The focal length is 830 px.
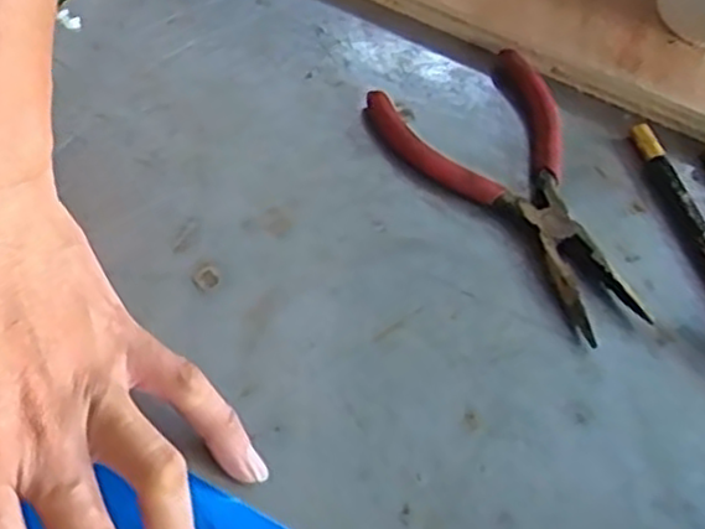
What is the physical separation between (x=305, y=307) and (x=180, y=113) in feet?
0.379

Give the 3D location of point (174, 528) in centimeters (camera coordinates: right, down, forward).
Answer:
(-5.8, 8.3, 27.8)

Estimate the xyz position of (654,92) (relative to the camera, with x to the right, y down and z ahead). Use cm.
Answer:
(14.7, -8.7, 42.5)

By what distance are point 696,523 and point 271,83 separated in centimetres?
25.2

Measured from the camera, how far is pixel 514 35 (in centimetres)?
43.8

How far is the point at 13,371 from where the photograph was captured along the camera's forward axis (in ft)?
0.856

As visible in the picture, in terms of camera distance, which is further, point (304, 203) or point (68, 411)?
point (304, 203)

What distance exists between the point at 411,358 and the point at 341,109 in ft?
0.428

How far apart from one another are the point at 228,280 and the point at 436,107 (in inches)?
5.70

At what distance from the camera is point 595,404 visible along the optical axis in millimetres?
355

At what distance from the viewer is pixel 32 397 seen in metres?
0.266

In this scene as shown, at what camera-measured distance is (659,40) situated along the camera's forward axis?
445 millimetres

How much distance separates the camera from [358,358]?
34.6 cm

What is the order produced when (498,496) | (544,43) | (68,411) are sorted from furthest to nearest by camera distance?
(544,43)
(498,496)
(68,411)

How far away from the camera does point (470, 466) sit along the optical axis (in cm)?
33.5

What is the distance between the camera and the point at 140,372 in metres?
0.296

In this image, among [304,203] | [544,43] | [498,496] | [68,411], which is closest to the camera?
[68,411]

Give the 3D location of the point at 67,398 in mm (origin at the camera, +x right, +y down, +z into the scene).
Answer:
(-93, 43, 273)

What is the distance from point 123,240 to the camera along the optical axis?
1.171 feet

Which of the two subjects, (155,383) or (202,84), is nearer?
(155,383)

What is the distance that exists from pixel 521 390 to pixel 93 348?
0.169 meters

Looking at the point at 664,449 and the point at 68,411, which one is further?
the point at 664,449

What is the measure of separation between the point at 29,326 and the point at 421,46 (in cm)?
26.5
